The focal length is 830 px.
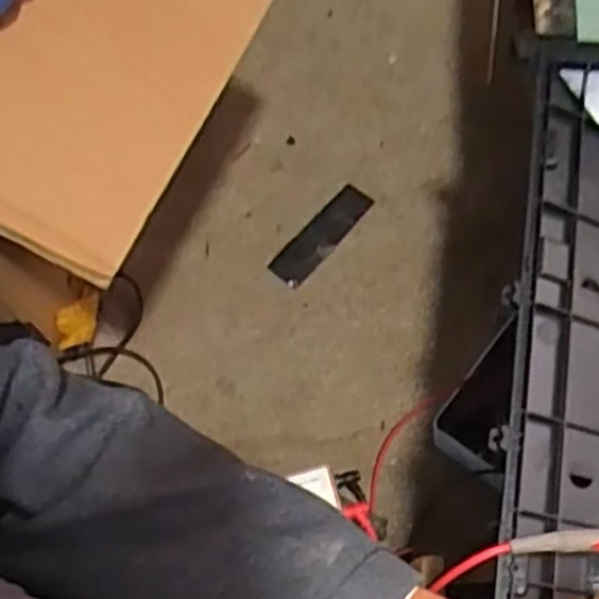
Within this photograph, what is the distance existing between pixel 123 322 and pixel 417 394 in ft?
0.910

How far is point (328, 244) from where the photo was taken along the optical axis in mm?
793

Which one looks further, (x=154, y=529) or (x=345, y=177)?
(x=345, y=177)

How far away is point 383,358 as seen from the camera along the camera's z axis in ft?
2.420

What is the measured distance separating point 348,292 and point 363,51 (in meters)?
0.270

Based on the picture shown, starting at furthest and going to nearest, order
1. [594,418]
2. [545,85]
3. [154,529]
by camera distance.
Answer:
[545,85], [594,418], [154,529]

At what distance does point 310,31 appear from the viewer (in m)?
0.887

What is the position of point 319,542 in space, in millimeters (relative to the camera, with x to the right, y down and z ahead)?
(7, 92, 303)

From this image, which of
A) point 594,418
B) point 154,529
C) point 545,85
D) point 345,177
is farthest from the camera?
point 345,177

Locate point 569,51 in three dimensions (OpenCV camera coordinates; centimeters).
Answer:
(14.7, -13.2, 45.7)

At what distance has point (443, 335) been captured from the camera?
735mm

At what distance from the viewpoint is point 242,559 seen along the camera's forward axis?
11.63 inches

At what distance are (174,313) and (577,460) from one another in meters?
0.478

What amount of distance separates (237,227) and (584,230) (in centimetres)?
43.8

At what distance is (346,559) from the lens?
0.301 meters

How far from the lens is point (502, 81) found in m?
0.855

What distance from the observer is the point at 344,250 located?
784mm

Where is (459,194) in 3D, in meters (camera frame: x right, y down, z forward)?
(0.154, -0.097, 0.798)

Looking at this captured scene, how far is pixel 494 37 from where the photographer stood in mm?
871

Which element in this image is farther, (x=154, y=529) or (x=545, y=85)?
(x=545, y=85)

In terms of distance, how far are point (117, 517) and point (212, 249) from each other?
512mm

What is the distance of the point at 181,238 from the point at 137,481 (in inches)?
20.56
